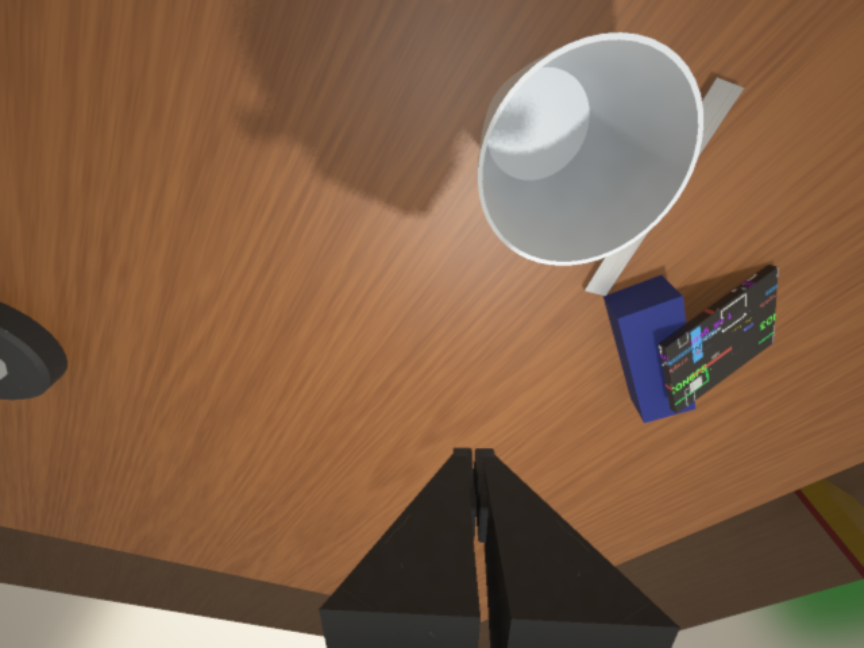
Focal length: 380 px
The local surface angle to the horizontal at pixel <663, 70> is 84 degrees.
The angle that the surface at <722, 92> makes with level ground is 0 degrees.
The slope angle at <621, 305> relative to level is 90 degrees.
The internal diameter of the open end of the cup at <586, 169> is 2.9 inches.
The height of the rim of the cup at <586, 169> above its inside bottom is 2.9 inches.
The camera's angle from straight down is 37 degrees.
